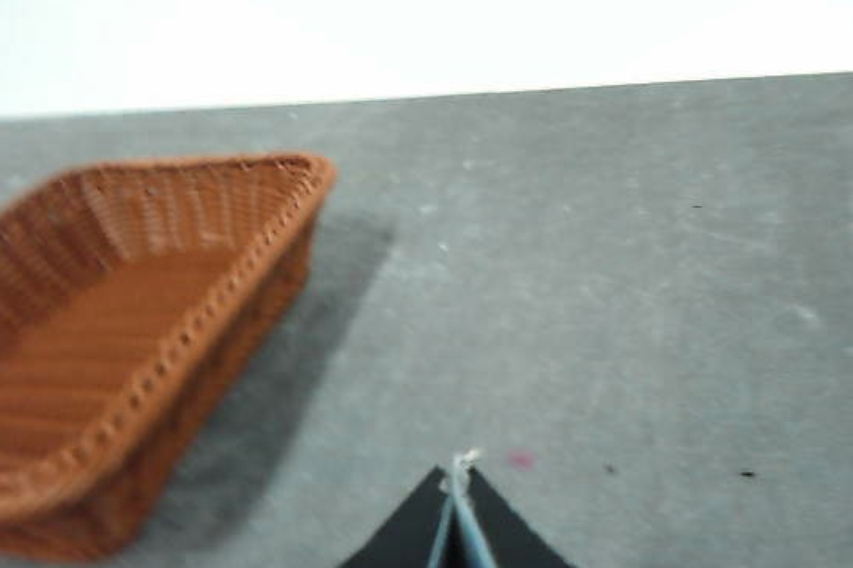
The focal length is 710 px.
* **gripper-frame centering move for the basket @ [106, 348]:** 8 in left and 3 in down
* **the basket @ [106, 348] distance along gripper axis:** 10 in
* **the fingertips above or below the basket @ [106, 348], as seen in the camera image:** below
